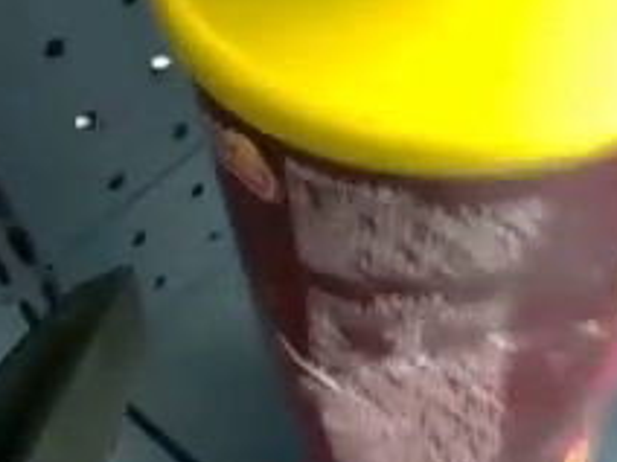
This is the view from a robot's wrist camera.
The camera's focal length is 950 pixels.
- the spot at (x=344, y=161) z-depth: 107 millimetres.
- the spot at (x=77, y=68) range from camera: 271 millimetres.
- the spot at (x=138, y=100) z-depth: 291 millimetres.
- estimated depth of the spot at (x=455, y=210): 108 millimetres.
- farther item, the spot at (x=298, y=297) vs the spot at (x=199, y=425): The spot at (x=199, y=425).
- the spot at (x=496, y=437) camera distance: 157 millimetres.
